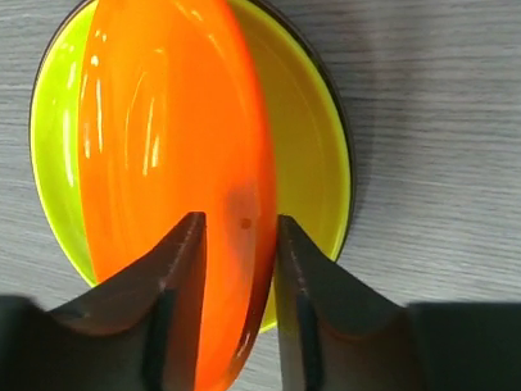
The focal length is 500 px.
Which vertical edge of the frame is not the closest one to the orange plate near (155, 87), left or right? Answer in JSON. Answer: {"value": "right"}
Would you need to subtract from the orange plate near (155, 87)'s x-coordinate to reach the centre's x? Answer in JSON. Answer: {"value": "no"}
